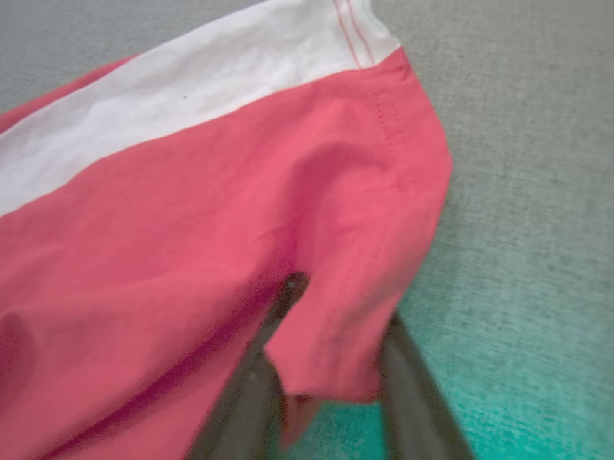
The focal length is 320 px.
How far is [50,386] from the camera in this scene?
9.3 centimetres

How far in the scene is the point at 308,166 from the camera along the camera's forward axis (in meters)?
0.100

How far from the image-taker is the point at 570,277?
8.4 centimetres

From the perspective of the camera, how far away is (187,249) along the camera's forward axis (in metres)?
0.104

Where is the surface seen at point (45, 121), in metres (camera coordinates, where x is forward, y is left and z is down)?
(0.132, 0.104, -0.043)

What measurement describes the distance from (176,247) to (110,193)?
35 mm

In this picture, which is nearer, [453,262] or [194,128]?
[453,262]

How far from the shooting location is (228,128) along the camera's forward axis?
11.6 centimetres

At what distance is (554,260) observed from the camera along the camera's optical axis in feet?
0.283

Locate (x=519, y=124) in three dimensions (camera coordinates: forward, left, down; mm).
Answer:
(108, -75, -37)

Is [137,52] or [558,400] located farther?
[137,52]

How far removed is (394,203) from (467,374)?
0.052 m

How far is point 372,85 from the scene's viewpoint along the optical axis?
0.114m

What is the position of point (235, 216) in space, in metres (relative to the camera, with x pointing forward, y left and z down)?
(0.102, 0.023, -0.004)

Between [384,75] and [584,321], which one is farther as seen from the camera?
[384,75]

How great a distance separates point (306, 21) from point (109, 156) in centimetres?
8.9

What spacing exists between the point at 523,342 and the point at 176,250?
0.352 feet

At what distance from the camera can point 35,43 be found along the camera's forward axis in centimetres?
22.0

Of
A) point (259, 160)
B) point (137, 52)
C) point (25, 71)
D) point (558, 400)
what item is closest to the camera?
point (558, 400)

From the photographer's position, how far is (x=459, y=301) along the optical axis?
3.47 inches

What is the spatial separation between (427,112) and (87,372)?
5.31 inches

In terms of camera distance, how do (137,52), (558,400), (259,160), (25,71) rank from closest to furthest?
1. (558,400)
2. (259,160)
3. (137,52)
4. (25,71)

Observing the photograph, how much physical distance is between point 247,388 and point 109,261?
7.4 cm
